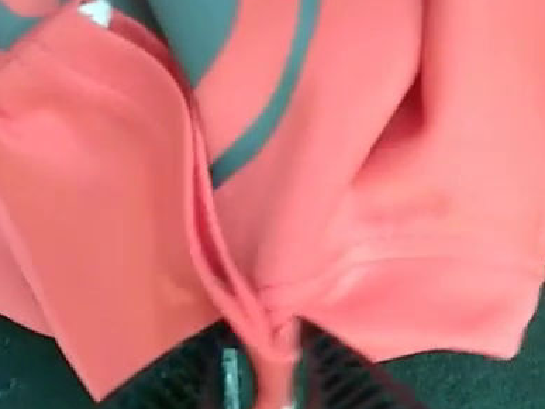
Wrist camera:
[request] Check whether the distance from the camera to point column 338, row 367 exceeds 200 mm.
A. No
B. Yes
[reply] A. No
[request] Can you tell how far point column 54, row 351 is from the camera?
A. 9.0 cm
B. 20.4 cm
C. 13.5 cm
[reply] B. 20.4 cm
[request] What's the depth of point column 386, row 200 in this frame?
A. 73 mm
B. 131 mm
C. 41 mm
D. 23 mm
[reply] B. 131 mm
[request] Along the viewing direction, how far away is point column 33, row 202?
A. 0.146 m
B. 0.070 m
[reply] A. 0.146 m
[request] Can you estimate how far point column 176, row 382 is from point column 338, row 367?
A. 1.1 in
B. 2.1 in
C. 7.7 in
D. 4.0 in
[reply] A. 1.1 in
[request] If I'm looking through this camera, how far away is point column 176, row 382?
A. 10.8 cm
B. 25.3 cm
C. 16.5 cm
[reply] A. 10.8 cm
